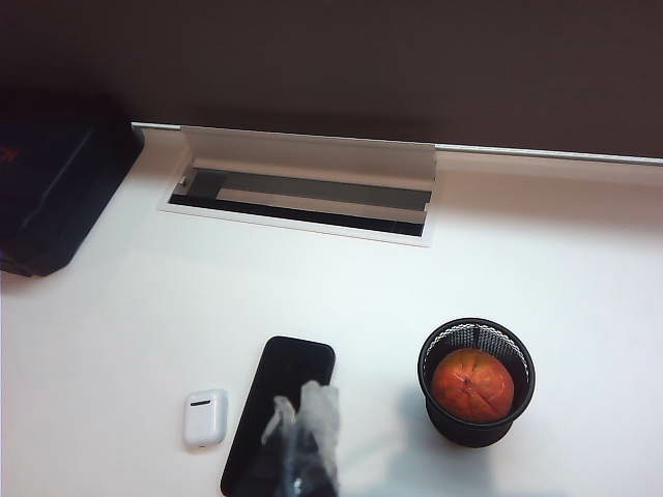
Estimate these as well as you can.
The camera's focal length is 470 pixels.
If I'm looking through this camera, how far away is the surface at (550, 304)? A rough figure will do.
I'd say 0.50 m.
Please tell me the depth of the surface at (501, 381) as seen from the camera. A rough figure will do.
The camera is 0.40 m from the surface at (501, 381).
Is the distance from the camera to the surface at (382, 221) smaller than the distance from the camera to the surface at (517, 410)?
No.
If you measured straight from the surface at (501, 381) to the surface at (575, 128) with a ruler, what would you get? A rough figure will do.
Around 0.32 m, point to point.
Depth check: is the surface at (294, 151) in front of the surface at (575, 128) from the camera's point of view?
No.
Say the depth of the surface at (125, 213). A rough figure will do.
0.71 m.
